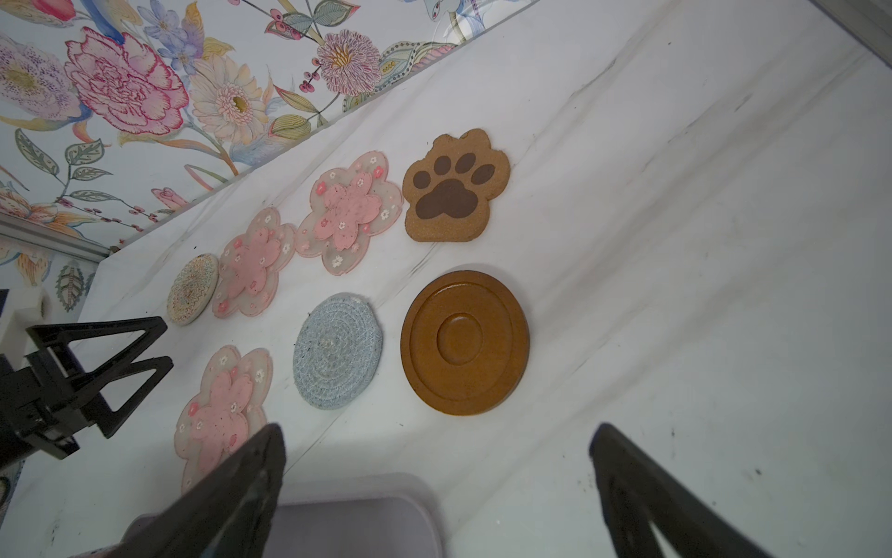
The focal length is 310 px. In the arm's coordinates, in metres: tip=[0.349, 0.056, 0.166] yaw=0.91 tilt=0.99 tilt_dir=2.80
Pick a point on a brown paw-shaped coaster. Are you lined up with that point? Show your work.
Brown paw-shaped coaster: at (450, 182)
Spot straight below the gripper: (523, 430)
Offset right in the picture ≈ -0.045 m
Offset up in the picture ≈ 0.214 m
Picture right, in the arm's axes = (cos(yaw), sin(yaw)) = (cos(0.91), sin(0.91)) = (0.614, 0.790)
Picture up, in the arm's axes = (-sin(yaw), cos(yaw)) = (-0.790, 0.614)
Move = offset right · picture right + offset up · picture up = -0.045 · (0.614, 0.790) + 0.214 · (-0.790, 0.614) = (-0.197, 0.096) m
Target = tip + move = (0.349, 0.056) + (-0.197, 0.096) = (0.152, 0.152) m
Length of the move = √((-0.197)² + 0.096²) = 0.219 m
Lined up (within 0.02 m)? 0.219 ≥ 0.02, so no
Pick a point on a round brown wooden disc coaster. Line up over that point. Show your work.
Round brown wooden disc coaster: at (466, 334)
Spot straight below the gripper: (523, 430)
Offset right in the picture ≈ -0.036 m
Offset up in the picture ≈ 0.068 m
Picture right, in the arm's axes = (cos(yaw), sin(yaw)) = (cos(0.91), sin(0.91)) = (0.614, 0.790)
Picture up, in the arm's axes = (-sin(yaw), cos(yaw)) = (-0.790, 0.614)
Move = offset right · picture right + offset up · picture up = -0.036 · (0.614, 0.790) + 0.068 · (-0.790, 0.614) = (-0.076, 0.013) m
Target = tip + move = (0.349, 0.056) + (-0.076, 0.013) = (0.273, 0.069) m
Length of the move = √((-0.076)² + 0.013²) = 0.077 m
Lined up already (within 0.02 m)? 0.077 ≥ 0.02, so no
